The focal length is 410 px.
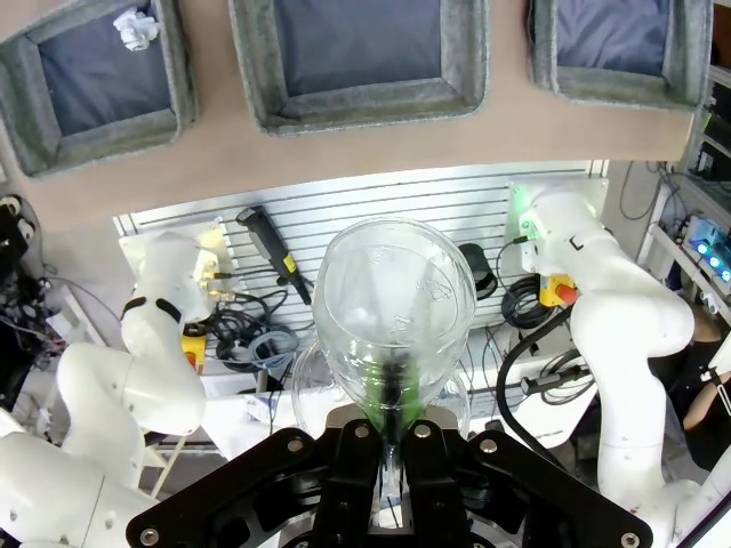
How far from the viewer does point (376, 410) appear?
116 mm

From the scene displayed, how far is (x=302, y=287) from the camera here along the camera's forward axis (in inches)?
34.51

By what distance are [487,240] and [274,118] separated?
0.550 metres

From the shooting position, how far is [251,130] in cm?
53.6

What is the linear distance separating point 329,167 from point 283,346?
0.558m

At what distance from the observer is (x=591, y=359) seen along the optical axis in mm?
567

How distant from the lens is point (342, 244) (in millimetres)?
128

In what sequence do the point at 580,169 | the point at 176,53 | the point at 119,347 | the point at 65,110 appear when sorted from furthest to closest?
the point at 119,347
the point at 580,169
the point at 65,110
the point at 176,53

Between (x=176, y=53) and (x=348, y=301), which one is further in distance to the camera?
(x=176, y=53)

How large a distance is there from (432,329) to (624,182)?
200.7cm

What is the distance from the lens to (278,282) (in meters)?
0.858

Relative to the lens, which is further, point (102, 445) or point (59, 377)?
point (59, 377)

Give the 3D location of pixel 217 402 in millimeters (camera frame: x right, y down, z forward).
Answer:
(-408, 327, 1020)

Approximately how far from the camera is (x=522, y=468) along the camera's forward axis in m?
0.092

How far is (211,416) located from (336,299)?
1095 mm

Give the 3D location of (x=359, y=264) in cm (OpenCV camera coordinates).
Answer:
(-0.4, -0.5, 12.6)

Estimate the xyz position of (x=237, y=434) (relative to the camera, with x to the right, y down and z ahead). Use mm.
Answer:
(-388, 448, 1101)

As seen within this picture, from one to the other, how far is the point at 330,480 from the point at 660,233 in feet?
7.343

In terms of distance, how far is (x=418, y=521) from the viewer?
0.078m

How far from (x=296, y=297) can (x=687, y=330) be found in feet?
2.559

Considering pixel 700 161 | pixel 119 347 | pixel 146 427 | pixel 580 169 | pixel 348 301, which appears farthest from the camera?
pixel 119 347

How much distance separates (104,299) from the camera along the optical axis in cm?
183.0

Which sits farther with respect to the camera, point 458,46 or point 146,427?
point 146,427
